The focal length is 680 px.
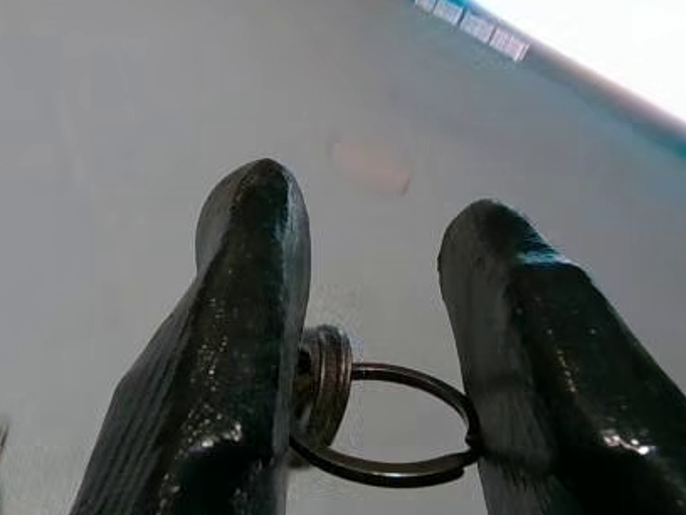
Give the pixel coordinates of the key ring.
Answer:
[382, 421]

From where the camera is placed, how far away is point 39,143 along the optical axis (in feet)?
0.97

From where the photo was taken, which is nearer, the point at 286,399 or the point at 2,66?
the point at 286,399

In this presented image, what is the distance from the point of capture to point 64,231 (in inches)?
10.38

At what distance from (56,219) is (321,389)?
204mm

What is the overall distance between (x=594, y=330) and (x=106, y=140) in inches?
11.52

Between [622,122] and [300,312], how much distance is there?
0.81 metres

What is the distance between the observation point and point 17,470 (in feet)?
0.62

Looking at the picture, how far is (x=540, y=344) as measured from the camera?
6.8 centimetres

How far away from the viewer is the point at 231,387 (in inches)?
2.40

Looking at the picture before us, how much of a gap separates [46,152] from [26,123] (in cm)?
2.1

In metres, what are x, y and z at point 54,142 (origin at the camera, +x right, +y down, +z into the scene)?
(-0.131, -0.052, 0.300)

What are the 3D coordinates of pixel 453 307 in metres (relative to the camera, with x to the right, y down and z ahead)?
(0.016, 0.007, 0.101)

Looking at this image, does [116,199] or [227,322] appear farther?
[116,199]

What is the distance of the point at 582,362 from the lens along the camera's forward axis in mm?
66

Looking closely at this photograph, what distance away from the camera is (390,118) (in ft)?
1.60

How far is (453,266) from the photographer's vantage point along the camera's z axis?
101 millimetres

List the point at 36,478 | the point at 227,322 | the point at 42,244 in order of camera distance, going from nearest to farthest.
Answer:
the point at 227,322 → the point at 36,478 → the point at 42,244
